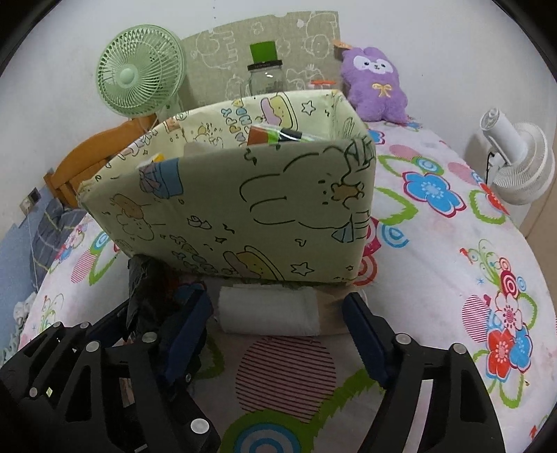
Say the depth of the flowered bedspread at <435, 244>. [centimetres] Digits only.
Answer: 14.4
For this image, is the camera closer to the white rolled cloth at <268, 310> or not, when compared with the floral tablecloth at <453, 244>? (yes/no)
Answer: yes
How far does the camera sit from point <276, 325>? [centimetres] Digits only.
Answer: 11.6
Give me the depth of point <116, 283>. [centimetres] Digits only.
Answer: 17.2
Checking: how far is point <266, 361> from my camera right now? [centimetres] Digits only.
Answer: 11.2
